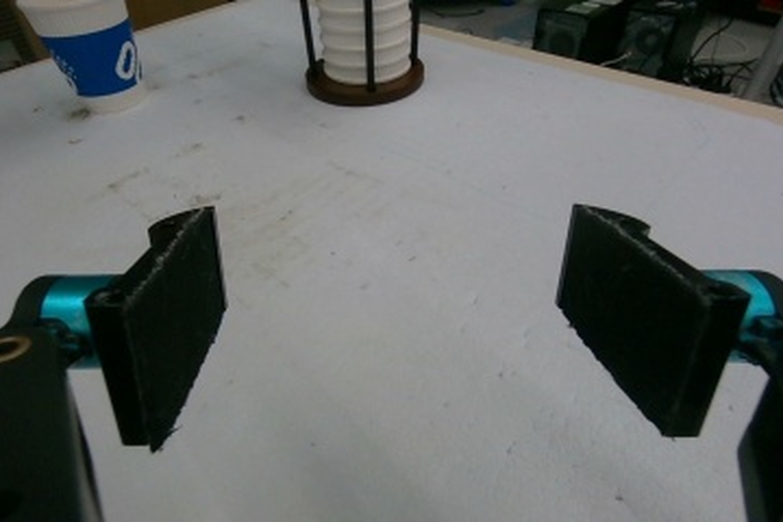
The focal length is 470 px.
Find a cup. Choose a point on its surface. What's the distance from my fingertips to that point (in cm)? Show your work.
Where the fingertips would meet: at (391, 287), depth ≈ 11.2 cm
Cup: at (83, 29), depth ≈ 37.1 cm
Ahead = object depth - fingertip depth = 37.1 - 11.2 = 25.9 cm
Right of the fingertips ≈ -22.3 cm
Down from the fingertips ≈ -18.9 cm
Total distance = √(ahead² + right² + down²) = √(25.9² + (-22.3)² + (-18.9)²) = 39.1 cm
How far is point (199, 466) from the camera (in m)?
0.18
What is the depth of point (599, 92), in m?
0.39
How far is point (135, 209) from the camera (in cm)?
31.0
